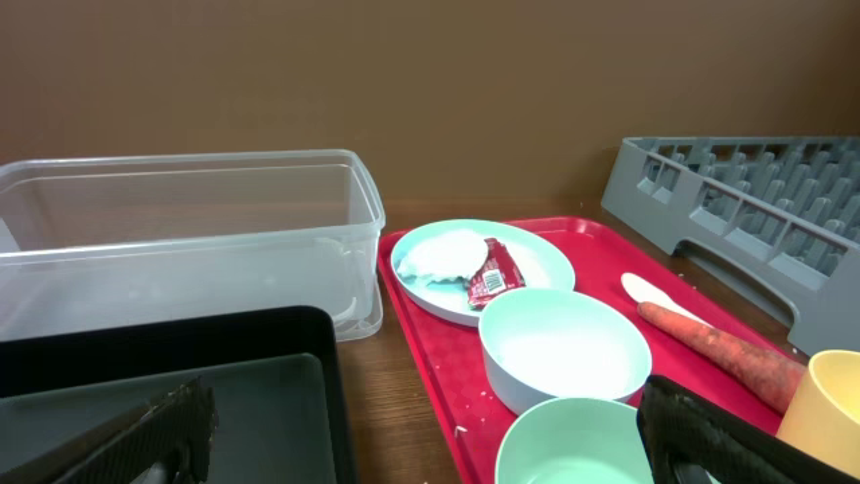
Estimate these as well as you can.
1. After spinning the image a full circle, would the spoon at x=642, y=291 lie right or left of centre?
right
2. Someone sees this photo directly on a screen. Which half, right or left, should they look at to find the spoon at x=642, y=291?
right
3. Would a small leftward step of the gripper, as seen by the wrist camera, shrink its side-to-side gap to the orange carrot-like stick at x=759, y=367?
no
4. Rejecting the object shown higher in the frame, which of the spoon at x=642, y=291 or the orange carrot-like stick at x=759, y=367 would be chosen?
the orange carrot-like stick
